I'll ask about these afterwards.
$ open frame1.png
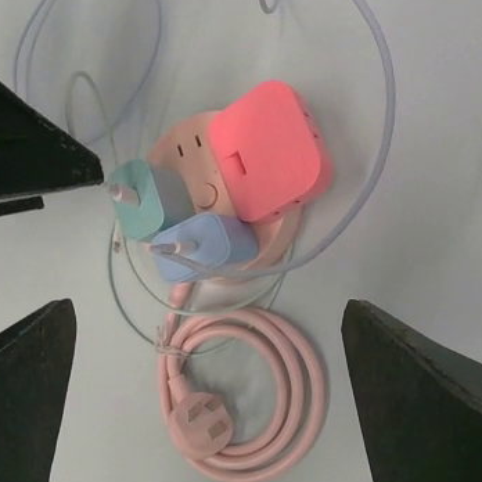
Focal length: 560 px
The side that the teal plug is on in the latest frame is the left.
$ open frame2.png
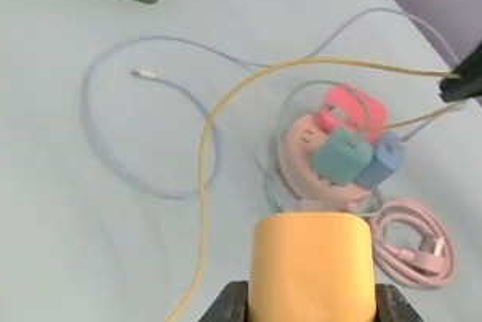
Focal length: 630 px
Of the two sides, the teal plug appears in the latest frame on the right.
